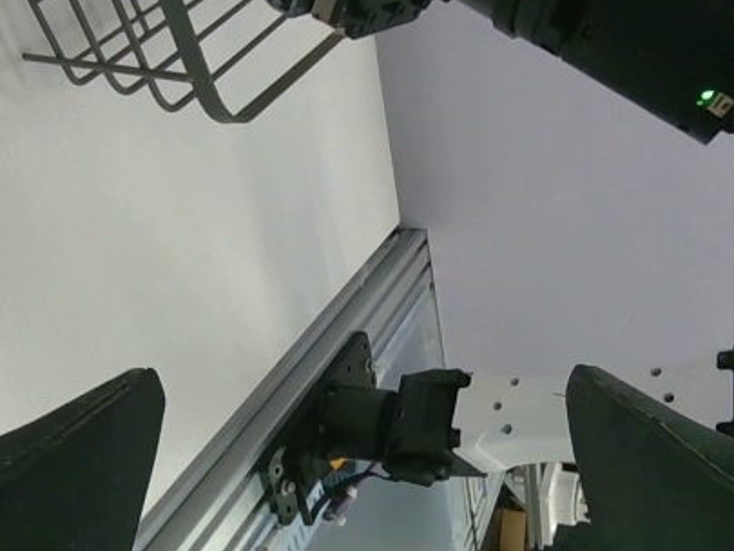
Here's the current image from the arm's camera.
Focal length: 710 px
Question: Along the viewing direction, how far away is the spot at (89, 386)?
Answer: 377 mm

Question: Say which is more distant from the camera: the spot at (229, 223) or the spot at (700, 124).
Answer: the spot at (229, 223)

Question: Tell me the distance from the viewpoint to the spot at (53, 406).
Answer: 355 mm

Question: Give me the direct distance from the spot at (700, 124) to the spot at (89, 386).
Answer: 319 mm

Question: Depth of the spot at (307, 229) from the viewer?
Answer: 594 mm

Question: From the camera, how far is the spot at (57, 502)?
Answer: 98 mm

Question: Between the spot at (57, 502) and the spot at (325, 506), what's the distance?
Answer: 561 mm

